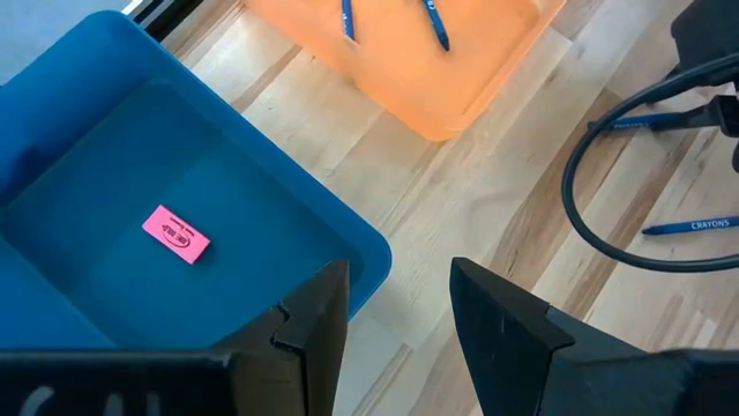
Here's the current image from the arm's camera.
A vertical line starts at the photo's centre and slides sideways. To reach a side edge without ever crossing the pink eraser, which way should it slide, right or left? Right.
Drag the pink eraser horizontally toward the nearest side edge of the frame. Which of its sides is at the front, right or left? Left.
